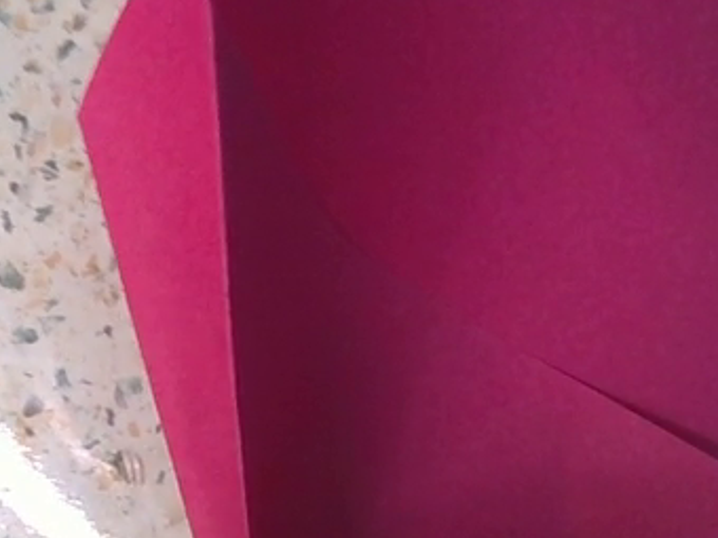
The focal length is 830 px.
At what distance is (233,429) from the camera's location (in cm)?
10.1

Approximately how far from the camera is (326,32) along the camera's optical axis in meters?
0.106

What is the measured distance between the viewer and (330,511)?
3.89 inches

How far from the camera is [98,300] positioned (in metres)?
0.107

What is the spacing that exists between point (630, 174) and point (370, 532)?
0.052 meters

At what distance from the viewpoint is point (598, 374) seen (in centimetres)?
10.0

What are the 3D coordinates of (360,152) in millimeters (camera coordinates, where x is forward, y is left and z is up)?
(104, 0, 14)

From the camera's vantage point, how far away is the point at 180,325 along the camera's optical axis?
104 millimetres

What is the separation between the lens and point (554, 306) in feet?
0.331

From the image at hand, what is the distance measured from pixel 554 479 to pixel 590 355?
0.015 meters

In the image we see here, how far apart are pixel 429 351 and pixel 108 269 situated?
0.043 meters

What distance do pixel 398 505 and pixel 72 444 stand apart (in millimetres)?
44

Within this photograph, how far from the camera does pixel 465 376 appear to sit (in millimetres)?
100

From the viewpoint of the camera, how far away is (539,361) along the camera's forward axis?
0.328ft

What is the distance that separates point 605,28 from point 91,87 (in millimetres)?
64

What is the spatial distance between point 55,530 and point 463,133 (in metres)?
0.073

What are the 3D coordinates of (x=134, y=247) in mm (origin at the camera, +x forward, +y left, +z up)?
(106, 29, 3)

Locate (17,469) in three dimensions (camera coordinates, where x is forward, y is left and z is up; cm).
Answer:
(10.5, 4.6, -2.7)
